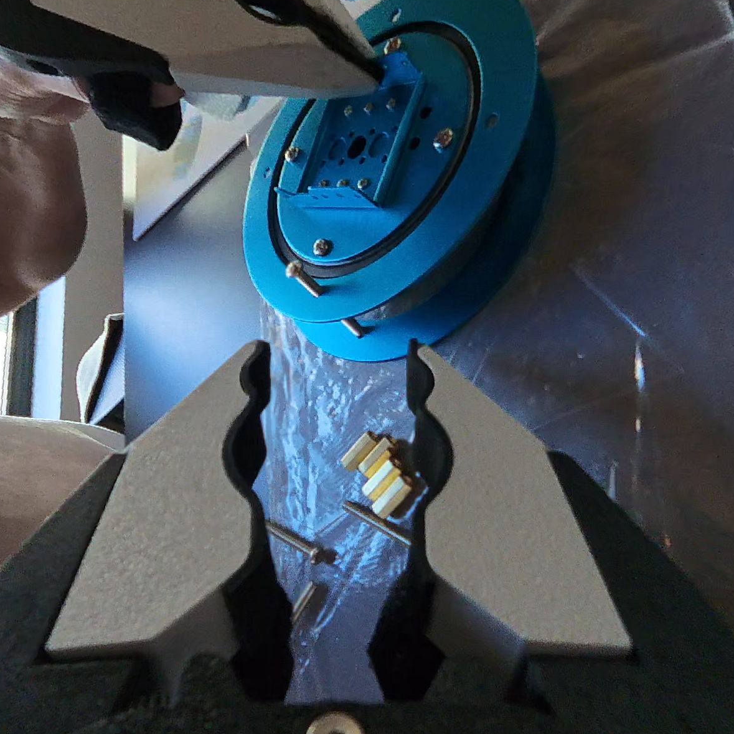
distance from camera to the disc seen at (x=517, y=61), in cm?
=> 14.5 centimeters.
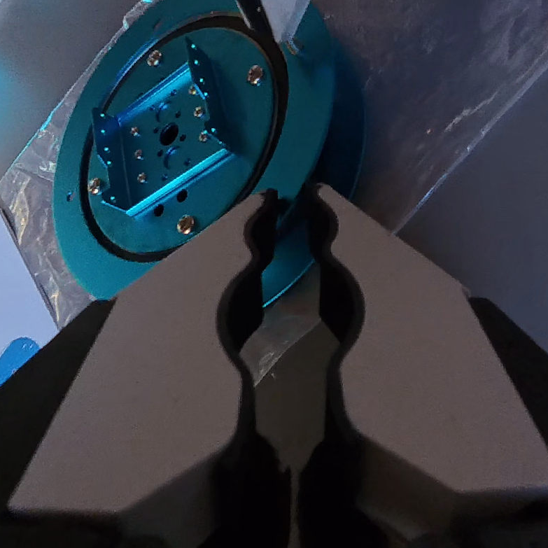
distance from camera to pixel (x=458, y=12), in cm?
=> 15.9 centimeters.
